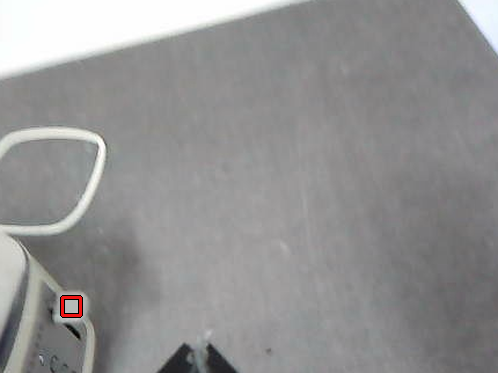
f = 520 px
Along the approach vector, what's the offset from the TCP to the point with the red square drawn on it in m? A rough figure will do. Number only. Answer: 0.27
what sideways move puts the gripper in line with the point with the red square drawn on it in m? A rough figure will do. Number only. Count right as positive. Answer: -0.11
